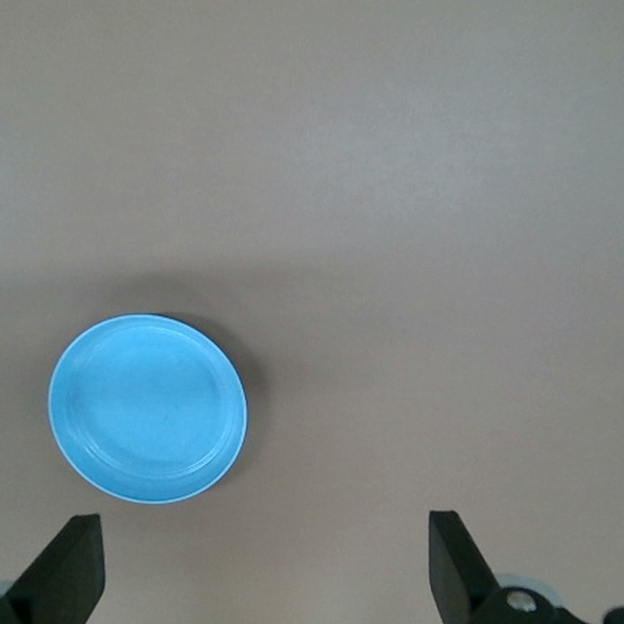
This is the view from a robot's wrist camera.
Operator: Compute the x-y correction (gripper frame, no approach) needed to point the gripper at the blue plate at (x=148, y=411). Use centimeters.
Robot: Shift 14.4 centimeters left and 8.0 centimeters down.
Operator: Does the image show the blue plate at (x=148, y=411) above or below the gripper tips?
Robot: In the image, the blue plate at (x=148, y=411) is above the gripper tips.
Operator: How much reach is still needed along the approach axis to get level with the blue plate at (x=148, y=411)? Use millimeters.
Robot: 400 millimeters from the fingertips.
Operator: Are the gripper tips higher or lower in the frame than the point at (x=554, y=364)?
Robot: In the frame, the gripper tips appear lower than the point at (x=554, y=364).
